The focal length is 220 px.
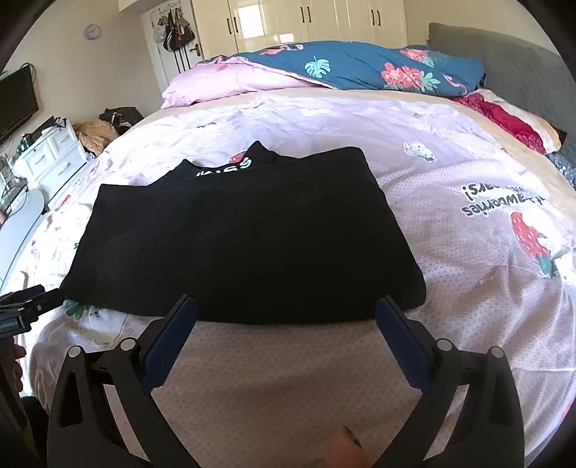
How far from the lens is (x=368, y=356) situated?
0.379 ft

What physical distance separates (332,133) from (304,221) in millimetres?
260

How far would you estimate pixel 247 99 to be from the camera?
78.5 cm

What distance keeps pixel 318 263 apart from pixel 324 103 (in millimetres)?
488

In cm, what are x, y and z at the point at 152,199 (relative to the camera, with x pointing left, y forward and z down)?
(19.7, 28.1, -5.5)

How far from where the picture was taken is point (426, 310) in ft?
0.426

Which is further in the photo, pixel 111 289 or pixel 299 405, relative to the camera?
pixel 111 289

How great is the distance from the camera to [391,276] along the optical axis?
0.481ft

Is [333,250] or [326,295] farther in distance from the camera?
[333,250]

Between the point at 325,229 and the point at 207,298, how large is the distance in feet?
0.375

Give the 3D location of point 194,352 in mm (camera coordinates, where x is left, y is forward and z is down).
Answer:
(68, 137, 86)

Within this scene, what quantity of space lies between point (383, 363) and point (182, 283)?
167mm

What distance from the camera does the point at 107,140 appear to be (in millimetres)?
1178

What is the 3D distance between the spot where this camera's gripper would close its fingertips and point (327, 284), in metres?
0.037

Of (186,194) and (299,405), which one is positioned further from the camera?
(186,194)

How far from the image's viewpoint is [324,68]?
73.4 centimetres

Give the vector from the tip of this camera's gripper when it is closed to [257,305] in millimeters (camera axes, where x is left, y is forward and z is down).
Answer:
(22, 22, 13)

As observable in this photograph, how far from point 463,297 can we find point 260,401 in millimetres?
164

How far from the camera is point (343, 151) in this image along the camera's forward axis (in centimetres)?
26.1

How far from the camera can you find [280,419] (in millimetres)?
94

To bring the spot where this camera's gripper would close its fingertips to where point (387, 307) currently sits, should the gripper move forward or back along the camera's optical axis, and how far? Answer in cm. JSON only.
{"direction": "back", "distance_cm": 3.4}

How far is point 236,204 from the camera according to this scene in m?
0.237

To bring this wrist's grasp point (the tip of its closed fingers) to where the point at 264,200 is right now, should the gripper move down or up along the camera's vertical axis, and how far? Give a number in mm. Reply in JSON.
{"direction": "up", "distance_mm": 75}

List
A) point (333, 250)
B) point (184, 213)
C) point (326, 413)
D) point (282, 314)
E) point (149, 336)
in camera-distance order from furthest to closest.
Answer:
point (184, 213) → point (333, 250) → point (282, 314) → point (326, 413) → point (149, 336)

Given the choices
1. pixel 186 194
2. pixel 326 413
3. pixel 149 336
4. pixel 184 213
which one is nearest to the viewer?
pixel 149 336

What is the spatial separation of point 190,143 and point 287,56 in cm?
76.9

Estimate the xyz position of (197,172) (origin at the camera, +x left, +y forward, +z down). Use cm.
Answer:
(14.0, 31.8, -10.0)
